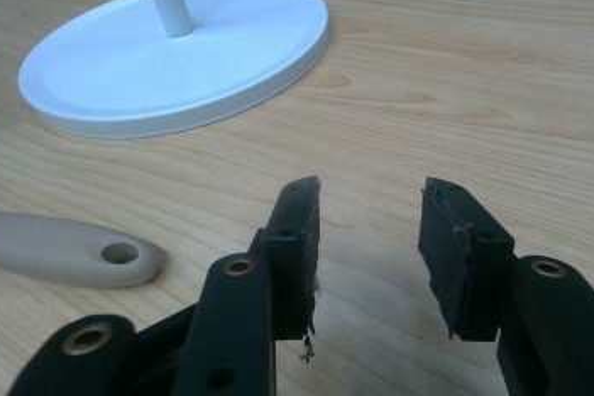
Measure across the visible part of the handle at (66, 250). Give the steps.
Physical span ≈ 2.3 cm
Edge pixels: (62, 281), (72, 220)
Span in pixels = √((72 - 62)² + (281 - 220)²) = 62 px
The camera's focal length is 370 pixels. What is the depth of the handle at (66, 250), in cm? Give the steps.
Distance = focal length · physical span / span in pixels = 370 · 2.3 / 62 = 13.7 cm
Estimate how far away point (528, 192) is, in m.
0.151
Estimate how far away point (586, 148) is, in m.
0.165
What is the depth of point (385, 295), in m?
0.127
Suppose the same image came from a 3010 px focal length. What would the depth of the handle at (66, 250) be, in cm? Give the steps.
Distance = focal length · physical span / span in pixels = 3010 · 2.3 / 62 = 111.7 cm
